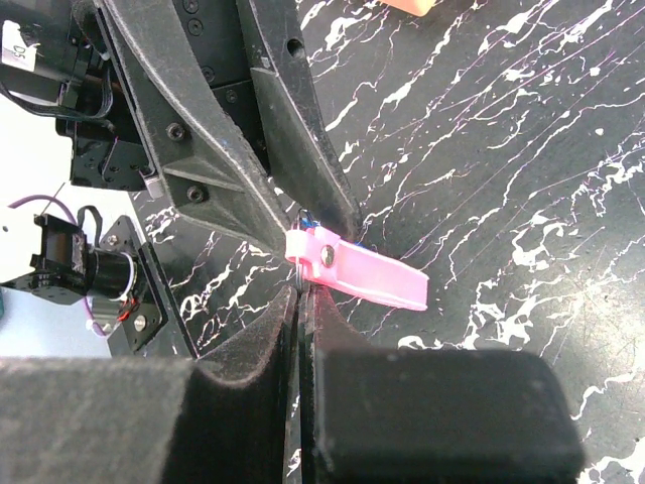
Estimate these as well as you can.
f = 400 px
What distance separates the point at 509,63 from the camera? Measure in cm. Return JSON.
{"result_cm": 32.5}
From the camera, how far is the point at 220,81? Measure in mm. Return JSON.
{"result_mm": 157}
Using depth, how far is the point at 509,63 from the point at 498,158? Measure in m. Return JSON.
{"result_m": 0.085}
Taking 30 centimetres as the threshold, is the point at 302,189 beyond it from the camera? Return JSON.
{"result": false}
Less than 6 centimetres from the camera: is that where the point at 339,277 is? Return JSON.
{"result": false}
